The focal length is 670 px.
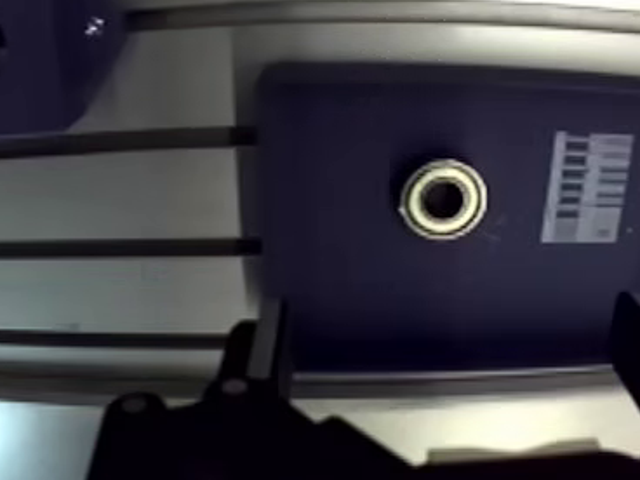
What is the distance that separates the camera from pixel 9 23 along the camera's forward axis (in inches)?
8.67

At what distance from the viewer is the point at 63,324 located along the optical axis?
1.013 ft

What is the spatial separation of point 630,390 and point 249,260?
0.179 m

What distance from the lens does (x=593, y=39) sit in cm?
24.4

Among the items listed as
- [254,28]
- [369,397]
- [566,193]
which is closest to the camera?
[254,28]

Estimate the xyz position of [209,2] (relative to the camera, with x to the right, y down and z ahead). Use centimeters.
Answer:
(-4.3, -9.1, 24.2)

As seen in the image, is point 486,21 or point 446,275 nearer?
point 486,21

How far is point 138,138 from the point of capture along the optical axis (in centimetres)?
27.3

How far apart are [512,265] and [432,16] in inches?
4.39

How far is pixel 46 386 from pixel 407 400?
0.185 m

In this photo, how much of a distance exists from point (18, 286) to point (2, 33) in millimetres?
122

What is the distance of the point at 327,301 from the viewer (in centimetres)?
29.1

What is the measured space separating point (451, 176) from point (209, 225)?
0.104 meters

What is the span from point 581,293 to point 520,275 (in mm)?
32

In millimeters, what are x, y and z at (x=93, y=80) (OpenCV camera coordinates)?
(-90, -63, 248)

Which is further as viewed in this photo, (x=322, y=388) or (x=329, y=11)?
(x=322, y=388)

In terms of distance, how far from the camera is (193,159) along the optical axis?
10.67 inches

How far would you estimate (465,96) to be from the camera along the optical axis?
251 mm

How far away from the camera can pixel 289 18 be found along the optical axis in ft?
0.819

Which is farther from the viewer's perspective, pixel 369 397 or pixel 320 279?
pixel 369 397

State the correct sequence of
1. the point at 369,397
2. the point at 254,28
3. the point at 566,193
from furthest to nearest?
the point at 369,397 → the point at 566,193 → the point at 254,28

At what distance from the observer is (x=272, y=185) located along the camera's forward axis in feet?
0.806

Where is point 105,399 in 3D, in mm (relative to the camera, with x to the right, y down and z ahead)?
(-107, 79, 314)
